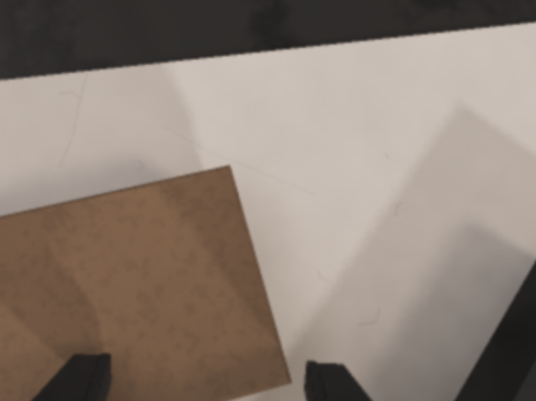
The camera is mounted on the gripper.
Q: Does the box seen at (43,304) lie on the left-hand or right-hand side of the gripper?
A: left
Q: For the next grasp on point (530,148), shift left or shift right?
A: right
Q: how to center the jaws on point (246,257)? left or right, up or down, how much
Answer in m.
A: 0.007 right, 0.014 up
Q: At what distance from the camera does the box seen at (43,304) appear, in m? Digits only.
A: 0.112
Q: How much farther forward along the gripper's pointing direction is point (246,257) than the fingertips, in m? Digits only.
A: 0.015
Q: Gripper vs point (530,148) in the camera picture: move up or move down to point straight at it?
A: up
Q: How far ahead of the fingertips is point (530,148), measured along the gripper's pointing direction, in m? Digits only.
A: 0.065
